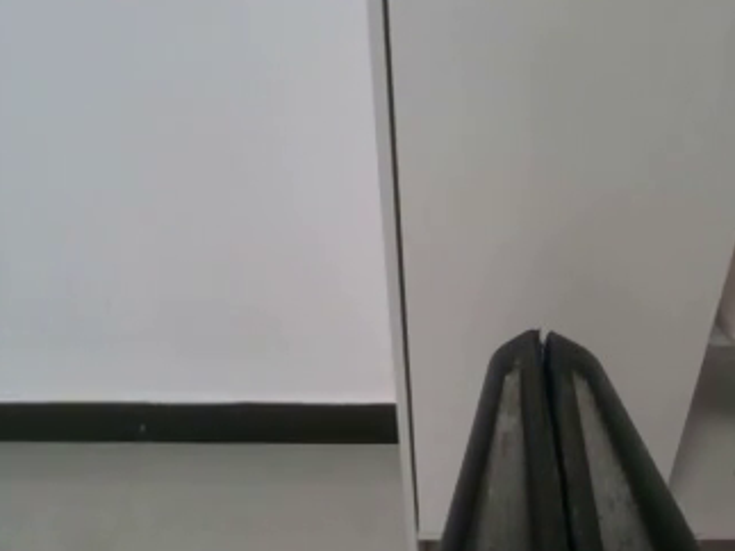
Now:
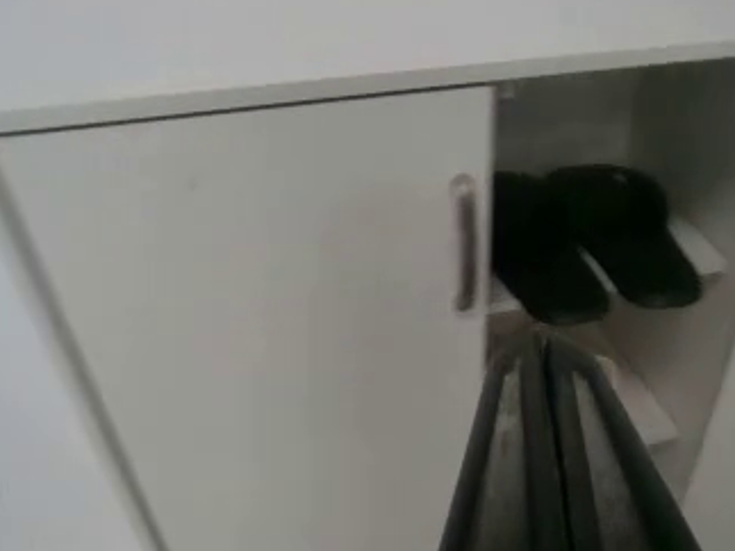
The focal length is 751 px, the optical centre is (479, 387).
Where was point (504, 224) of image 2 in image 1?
out of view
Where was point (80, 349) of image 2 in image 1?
[414, 20]
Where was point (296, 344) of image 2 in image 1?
[601, 70]
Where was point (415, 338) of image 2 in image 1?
[713, 94]
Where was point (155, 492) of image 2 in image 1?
[429, 213]
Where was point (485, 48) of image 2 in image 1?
out of view
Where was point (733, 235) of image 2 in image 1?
out of view
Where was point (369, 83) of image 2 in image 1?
out of view
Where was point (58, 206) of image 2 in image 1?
out of view
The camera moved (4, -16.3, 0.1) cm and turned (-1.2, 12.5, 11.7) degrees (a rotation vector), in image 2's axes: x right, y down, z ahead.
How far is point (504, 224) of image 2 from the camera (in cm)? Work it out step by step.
Match in image 1: out of view, so can't triangulate
Estimated depth ~ 57.5 cm
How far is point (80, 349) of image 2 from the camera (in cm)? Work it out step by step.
Match in image 1: (414, 20)
Lens distortion: small
Without the rotation = (414, 20) rotated by (1.2, -12.5, -11.7) degrees = (161, 19)
Parallax in y = 19 - 349 = -330 px
Pixels from centre = 19 - 387 = -368 px
Depth = (focal length * move down - pixels from centre * move ahead) / parallax = (751 * (-16.3) - (-368) * 0.1) / (-330) = (-12241.3 - (-36.8)) / (-330) = -12204.5 / (-330) = 37.0 cm
